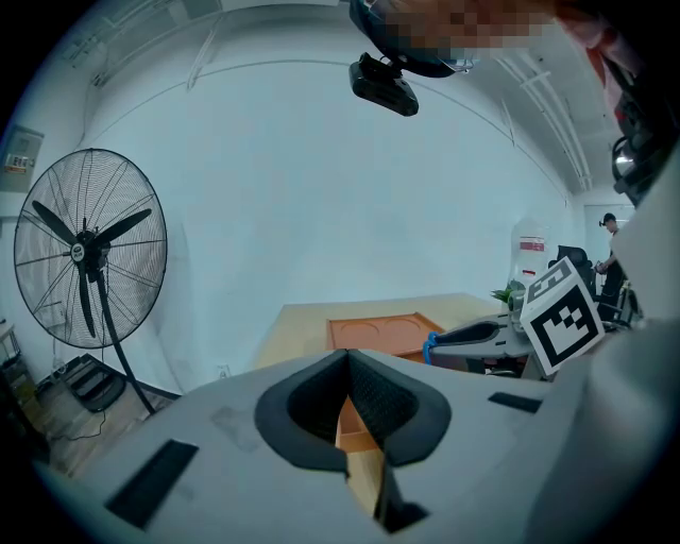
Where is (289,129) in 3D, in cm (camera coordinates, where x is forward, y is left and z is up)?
(54.7, 23.0, 62.4)

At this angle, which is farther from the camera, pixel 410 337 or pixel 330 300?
pixel 330 300

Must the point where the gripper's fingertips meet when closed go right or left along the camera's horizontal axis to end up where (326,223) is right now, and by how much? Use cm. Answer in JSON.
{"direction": "left", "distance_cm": 7.1}

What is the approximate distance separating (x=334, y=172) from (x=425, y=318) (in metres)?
0.637

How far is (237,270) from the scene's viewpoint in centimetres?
59.6

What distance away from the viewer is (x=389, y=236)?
70.1 centimetres

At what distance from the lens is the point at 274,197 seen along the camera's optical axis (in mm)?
585

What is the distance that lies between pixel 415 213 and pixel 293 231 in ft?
1.877

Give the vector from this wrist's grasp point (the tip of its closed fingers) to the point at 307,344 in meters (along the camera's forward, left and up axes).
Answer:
(0.286, 0.099, -0.140)

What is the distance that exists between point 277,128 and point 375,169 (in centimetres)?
47.7

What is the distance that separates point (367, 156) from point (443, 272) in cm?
70.4

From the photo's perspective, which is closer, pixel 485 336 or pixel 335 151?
pixel 485 336

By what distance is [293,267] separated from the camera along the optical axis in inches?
25.17

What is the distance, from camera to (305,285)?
658 millimetres

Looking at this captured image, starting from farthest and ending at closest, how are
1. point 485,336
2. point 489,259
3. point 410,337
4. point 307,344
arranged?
point 489,259 > point 307,344 > point 410,337 > point 485,336

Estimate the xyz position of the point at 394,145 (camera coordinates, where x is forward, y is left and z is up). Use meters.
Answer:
(0.645, -0.257, 0.620)

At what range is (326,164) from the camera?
23.77 inches

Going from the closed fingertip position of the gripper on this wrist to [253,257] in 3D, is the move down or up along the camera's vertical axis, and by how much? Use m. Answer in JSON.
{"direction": "up", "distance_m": 0.109}

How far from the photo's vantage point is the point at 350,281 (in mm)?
693

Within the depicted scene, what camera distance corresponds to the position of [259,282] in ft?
2.035

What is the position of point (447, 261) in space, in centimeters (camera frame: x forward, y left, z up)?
(78.9, -58.0, 5.2)

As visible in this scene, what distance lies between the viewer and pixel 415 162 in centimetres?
67.7

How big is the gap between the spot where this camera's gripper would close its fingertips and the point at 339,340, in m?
0.196

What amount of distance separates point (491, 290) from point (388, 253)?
0.925 meters

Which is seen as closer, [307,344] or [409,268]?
[307,344]

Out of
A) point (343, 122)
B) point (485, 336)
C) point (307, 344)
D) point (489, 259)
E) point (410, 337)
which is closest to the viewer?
point (485, 336)

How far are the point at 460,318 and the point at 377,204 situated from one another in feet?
1.894
